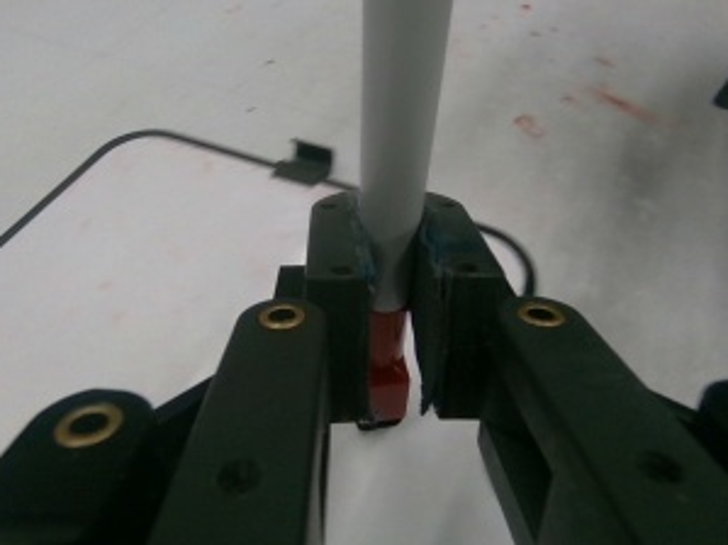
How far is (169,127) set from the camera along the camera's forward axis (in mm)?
211

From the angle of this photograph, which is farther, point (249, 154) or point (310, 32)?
point (310, 32)

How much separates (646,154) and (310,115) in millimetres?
134

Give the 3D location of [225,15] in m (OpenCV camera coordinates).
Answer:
(-0.072, -0.133, 0.271)

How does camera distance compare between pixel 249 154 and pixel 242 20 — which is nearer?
pixel 249 154

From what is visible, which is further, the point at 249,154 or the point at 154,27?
the point at 154,27

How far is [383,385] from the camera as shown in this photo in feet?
0.357

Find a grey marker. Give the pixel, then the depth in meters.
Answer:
[400, 139], 0.086 meters

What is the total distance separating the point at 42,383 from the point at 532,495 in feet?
0.413

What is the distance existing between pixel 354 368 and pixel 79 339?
10.0 cm

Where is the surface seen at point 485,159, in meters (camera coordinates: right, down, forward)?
(0.046, -0.043, 0.202)

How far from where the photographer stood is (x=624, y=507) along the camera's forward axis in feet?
0.155

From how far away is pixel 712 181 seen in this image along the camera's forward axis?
198 millimetres

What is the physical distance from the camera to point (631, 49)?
10.10 inches

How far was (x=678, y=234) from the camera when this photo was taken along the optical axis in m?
0.179

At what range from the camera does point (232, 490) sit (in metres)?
0.050

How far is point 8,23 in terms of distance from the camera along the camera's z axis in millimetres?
262

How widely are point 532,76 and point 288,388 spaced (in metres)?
0.221
